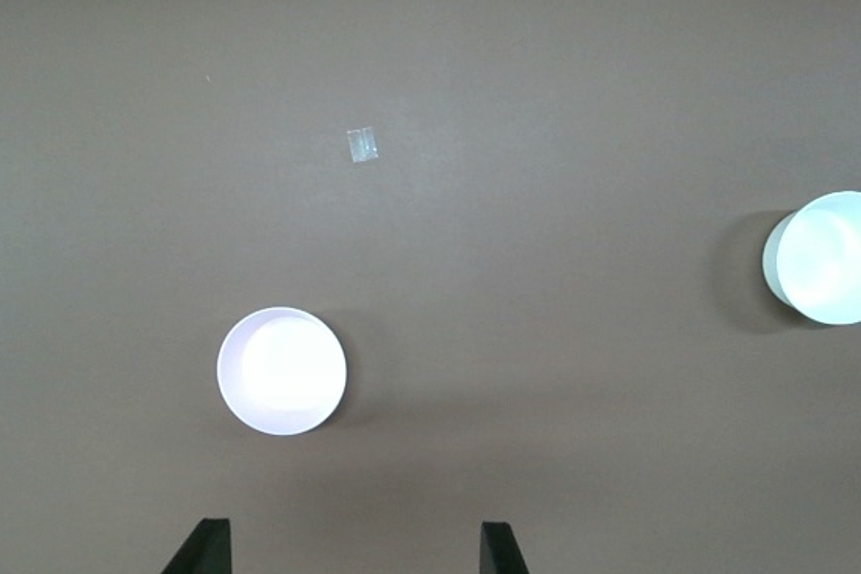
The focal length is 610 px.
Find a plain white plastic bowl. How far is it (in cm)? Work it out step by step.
Position in the image: (828, 249)
Endpoints: (825, 196), (825, 322)
Size in the image = 322 - 196 = 126 px
True size ≈ 11.5 cm
Depth = focal length * true size / size in the image = 610 * 11.5 / 126 = 55.7 cm
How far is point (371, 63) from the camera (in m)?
0.568
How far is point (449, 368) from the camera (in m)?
0.595
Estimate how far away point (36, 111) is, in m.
0.582
